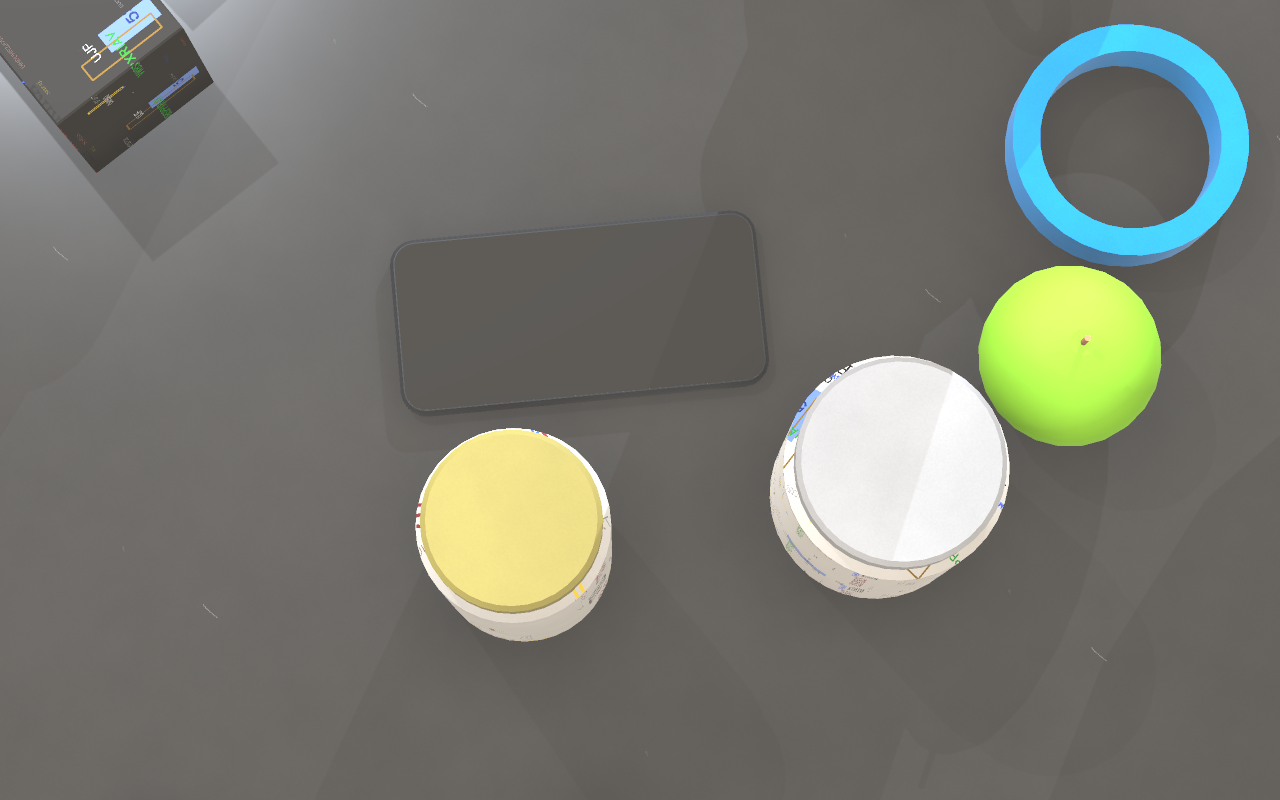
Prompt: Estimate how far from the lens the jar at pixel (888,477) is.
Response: 40.3 inches.

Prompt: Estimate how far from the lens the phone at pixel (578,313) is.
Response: 45.2 inches.

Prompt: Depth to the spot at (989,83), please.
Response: 46.1 inches.

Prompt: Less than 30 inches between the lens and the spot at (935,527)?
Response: Nope.

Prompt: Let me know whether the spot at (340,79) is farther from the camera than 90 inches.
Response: Nope.

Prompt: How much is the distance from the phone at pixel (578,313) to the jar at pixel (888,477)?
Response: 7.2 inches.

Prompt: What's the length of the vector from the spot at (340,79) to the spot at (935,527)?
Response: 13.2 inches.

